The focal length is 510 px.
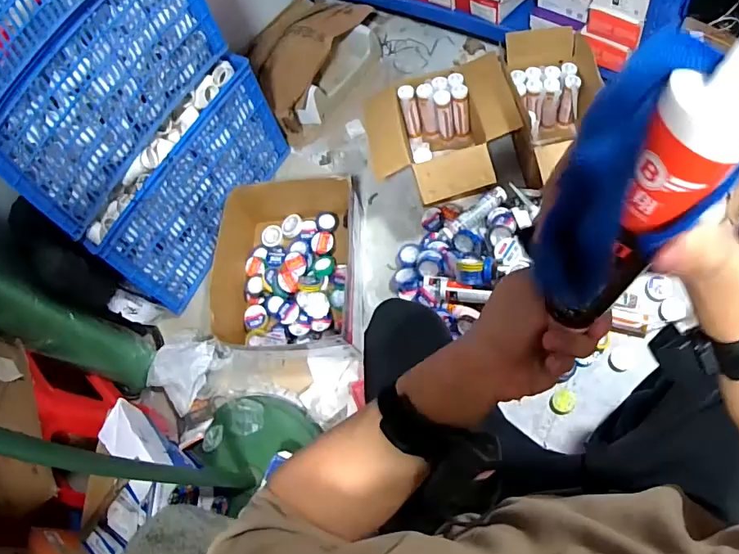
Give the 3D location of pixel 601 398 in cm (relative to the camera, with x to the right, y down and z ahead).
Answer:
(56.2, 32.0, 115.0)

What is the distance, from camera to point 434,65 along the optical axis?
1744mm

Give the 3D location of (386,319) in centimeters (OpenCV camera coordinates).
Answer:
(2.5, 6.2, 76.2)

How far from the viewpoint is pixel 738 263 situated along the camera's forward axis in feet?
0.858

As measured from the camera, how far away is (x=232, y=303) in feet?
4.573

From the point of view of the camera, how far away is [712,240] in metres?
0.220

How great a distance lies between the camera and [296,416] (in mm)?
1314

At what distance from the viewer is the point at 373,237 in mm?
1491

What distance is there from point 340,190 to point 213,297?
487mm

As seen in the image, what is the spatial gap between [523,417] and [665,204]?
1089mm

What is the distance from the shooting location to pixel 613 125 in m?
0.193

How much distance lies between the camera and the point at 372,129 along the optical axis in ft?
4.791

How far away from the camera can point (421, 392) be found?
1.209 feet

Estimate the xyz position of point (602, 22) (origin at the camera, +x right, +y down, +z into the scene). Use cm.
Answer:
(62.9, -74.0, 120.4)
